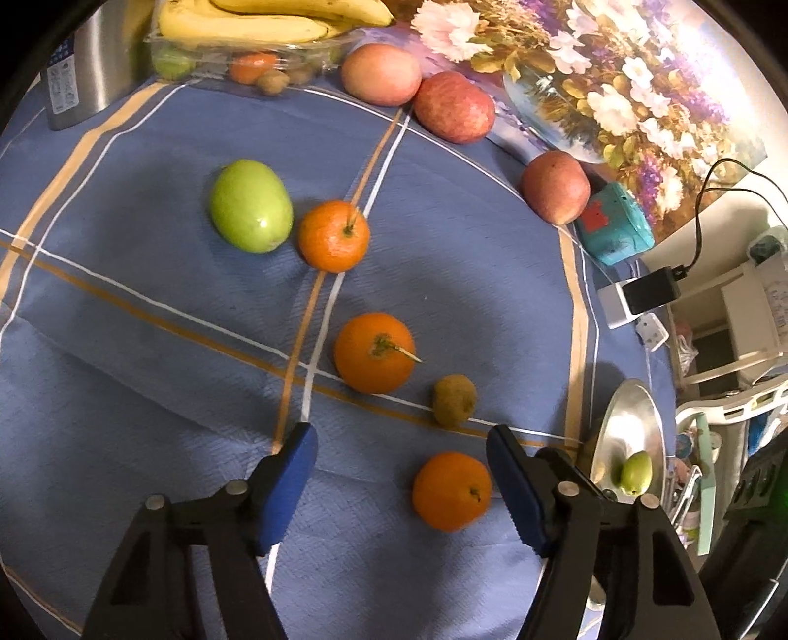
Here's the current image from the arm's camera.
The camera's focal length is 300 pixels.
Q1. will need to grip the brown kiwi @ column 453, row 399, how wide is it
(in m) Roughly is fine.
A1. 0.02 meters

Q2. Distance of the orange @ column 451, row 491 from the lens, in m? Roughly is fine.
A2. 0.12 meters

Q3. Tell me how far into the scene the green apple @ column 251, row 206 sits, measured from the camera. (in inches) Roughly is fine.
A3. 4 inches

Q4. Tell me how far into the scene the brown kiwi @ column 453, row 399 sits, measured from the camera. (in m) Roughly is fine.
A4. 0.15 meters

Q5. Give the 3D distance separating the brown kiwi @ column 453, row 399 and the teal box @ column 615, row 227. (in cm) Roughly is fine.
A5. 31 centimeters

